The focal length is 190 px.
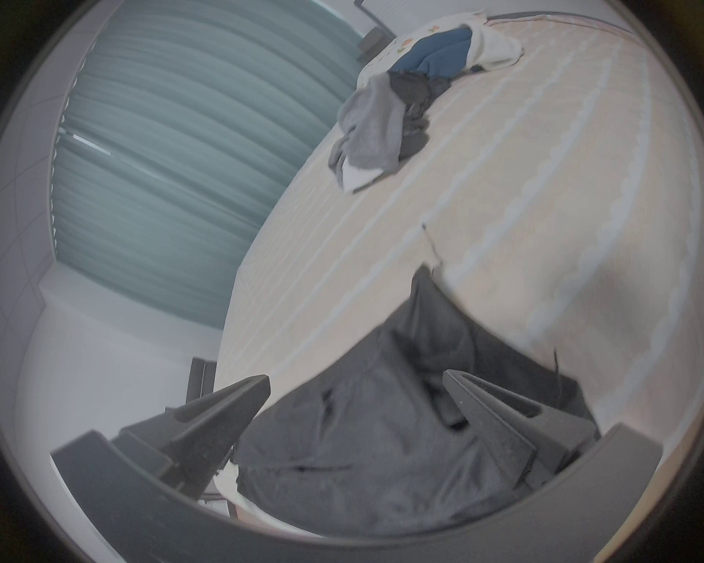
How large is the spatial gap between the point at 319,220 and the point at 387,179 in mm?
206

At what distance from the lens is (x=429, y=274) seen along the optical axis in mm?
173

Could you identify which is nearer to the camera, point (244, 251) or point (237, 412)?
point (237, 412)

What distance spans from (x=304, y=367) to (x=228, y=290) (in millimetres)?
1915

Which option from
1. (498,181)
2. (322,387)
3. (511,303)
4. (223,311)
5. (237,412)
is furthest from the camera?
(223,311)

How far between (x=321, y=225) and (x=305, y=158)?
1.118 meters

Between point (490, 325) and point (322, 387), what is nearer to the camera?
point (490, 325)

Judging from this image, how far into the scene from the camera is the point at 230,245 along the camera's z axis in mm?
1459

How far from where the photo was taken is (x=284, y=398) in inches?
10.65

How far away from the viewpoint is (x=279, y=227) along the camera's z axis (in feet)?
2.604

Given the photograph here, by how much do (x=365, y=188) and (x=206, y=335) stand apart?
8.594 ft

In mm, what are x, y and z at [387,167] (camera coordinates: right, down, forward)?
(56, -177, 265)

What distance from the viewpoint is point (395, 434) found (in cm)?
13.4

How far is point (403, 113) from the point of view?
0.816 feet

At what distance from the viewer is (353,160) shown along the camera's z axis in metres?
0.279

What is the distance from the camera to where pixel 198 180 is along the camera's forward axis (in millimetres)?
1030

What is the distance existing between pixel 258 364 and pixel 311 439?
0.282m

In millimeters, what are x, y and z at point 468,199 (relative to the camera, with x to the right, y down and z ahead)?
(123, -86, 171)

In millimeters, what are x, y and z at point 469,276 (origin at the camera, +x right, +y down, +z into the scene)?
(102, -4, 148)

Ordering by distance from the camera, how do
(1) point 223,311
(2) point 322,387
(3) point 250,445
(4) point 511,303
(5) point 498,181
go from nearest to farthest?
(4) point 511,303 < (5) point 498,181 < (2) point 322,387 < (3) point 250,445 < (1) point 223,311

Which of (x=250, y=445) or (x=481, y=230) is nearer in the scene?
(x=481, y=230)

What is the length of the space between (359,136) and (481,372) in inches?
12.90

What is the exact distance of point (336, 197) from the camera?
423 millimetres
